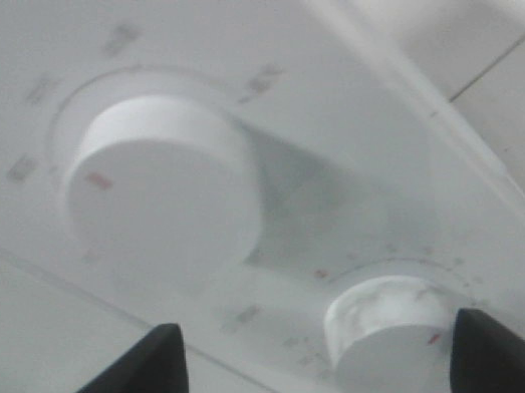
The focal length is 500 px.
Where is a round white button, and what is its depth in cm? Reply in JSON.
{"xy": [160, 187], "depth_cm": 9.3}
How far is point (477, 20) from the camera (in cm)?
44.4
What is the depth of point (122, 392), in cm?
8.6
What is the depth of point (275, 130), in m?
0.104
